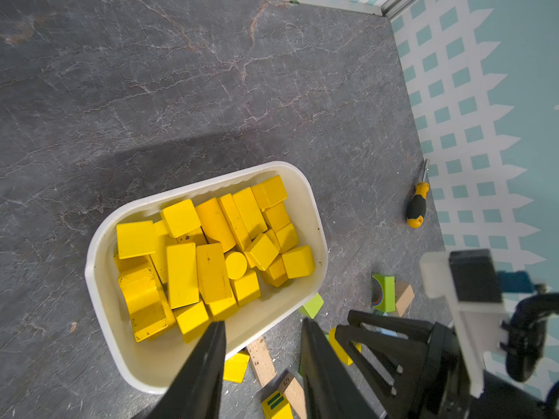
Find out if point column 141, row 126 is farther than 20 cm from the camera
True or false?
True.

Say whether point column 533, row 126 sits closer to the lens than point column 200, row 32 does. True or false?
False.

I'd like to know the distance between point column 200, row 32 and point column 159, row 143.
My estimate is 15.8 cm.

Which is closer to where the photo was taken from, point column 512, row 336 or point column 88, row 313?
The closer one is point column 512, row 336.

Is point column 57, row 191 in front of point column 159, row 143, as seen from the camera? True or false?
True.

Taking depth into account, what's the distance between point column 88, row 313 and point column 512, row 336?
Approximately 35.1 cm.

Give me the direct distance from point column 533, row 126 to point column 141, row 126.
Around 68.9 cm, point to point.

